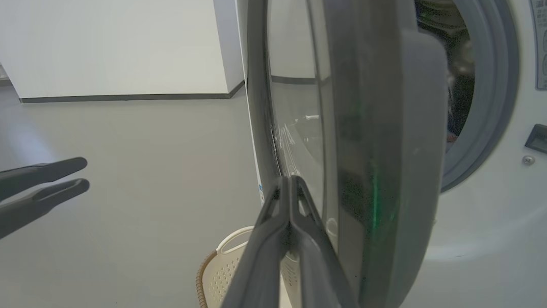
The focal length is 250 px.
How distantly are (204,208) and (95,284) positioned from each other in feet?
0.986

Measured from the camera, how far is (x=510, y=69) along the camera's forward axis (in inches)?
6.92

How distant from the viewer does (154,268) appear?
0.603 meters

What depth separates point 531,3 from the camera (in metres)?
0.147

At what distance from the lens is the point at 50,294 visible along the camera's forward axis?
560 millimetres

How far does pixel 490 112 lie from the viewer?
198mm

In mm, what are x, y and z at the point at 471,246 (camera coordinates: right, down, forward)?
(195, 91, 238)

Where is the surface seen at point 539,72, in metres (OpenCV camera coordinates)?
(0.188, -0.057, 0.160)

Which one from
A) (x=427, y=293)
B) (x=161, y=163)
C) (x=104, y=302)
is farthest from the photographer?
(x=161, y=163)

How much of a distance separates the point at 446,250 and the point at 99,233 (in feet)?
2.661

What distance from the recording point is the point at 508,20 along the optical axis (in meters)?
0.163

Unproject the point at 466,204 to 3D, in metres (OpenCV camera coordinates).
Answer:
(0.193, 0.050, 0.242)

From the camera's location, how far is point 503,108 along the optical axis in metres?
0.189

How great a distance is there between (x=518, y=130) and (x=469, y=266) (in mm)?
143

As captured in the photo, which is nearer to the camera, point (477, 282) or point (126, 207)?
point (477, 282)

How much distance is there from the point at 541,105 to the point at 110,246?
0.843 meters

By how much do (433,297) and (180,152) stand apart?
0.950 metres

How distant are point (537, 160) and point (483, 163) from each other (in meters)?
0.041

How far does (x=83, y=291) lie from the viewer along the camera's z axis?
56.3 centimetres

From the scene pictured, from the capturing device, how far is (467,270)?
246mm

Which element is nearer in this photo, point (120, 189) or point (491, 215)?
point (491, 215)

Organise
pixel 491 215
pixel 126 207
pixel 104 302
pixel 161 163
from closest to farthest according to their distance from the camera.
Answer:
pixel 491 215
pixel 104 302
pixel 126 207
pixel 161 163
